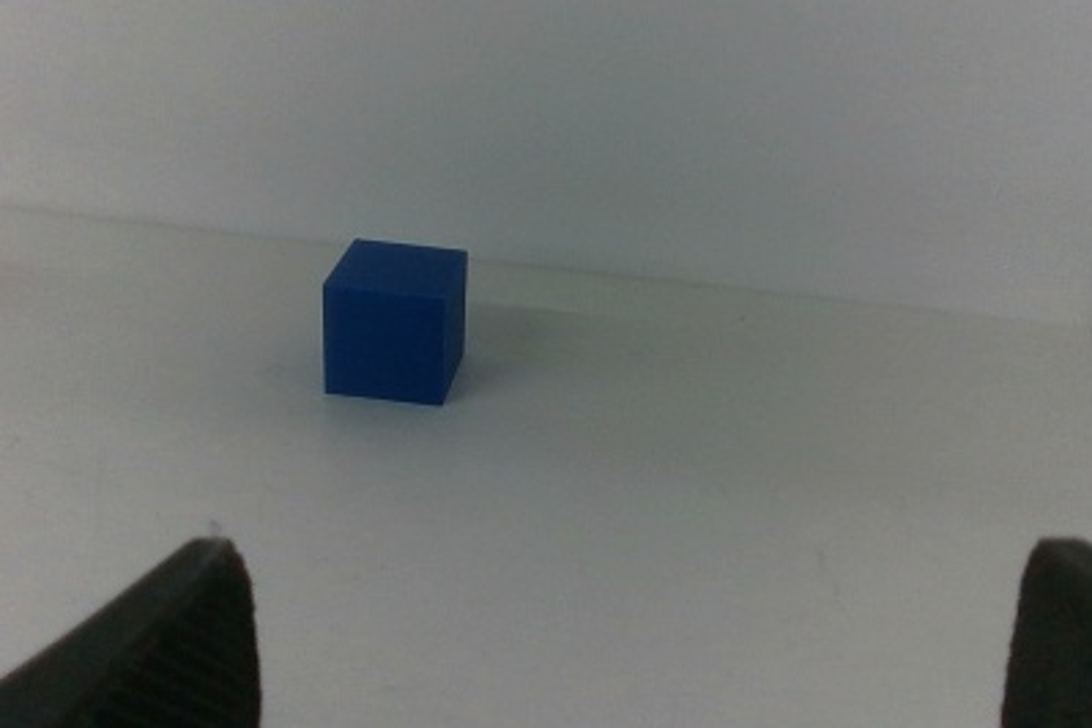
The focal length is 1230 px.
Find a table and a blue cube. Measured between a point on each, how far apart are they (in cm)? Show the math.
Table: at (899, 496), depth ≈ 48.3 cm
Blue cube: at (395, 324), depth ≈ 50.0 cm
Offset across the image ≈ 21.0 cm
Depth offset = 50.0 - 48.3 = 1.7 cm
Distance = √(offset across the image² + depth offset²) = √(21.0² + 1.7²) = 21.1 cm
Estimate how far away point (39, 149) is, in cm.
67.1
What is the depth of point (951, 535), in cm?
46.1
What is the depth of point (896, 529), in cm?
46.2
